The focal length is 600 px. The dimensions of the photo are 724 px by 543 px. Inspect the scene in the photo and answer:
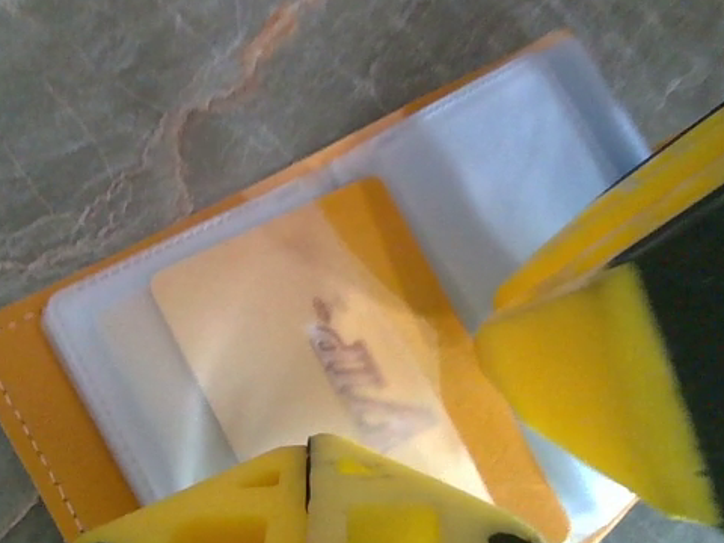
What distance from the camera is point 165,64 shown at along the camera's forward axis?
0.402 ft

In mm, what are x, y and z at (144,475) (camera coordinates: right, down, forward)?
(-38, 36, 102)

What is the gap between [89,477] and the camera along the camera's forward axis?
0.100 m

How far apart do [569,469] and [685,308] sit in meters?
0.071

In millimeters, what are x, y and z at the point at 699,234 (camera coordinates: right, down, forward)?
(37, -4, 68)

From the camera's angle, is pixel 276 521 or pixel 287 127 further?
pixel 287 127

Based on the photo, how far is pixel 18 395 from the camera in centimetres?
9.9

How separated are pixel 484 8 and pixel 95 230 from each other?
0.379ft

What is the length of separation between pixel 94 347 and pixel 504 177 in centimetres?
9.6

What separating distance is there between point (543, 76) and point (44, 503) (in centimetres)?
14.6

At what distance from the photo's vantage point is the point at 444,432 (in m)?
0.122

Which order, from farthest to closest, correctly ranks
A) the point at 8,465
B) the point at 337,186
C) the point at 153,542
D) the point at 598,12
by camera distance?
the point at 598,12 → the point at 337,186 → the point at 8,465 → the point at 153,542

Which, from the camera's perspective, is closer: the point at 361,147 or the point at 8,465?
the point at 8,465

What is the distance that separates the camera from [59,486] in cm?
9.9

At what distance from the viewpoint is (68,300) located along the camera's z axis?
0.104 meters

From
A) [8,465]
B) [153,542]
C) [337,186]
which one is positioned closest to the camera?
[153,542]

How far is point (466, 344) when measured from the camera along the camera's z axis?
12.7cm

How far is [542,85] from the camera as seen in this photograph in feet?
0.501

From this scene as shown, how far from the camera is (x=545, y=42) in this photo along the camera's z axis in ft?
0.536

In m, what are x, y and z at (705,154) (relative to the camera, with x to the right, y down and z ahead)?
(0.057, -0.020, 0.103)

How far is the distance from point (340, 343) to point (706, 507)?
6.4 cm

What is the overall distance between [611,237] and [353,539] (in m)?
0.057

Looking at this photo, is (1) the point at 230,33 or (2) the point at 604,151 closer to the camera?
(1) the point at 230,33
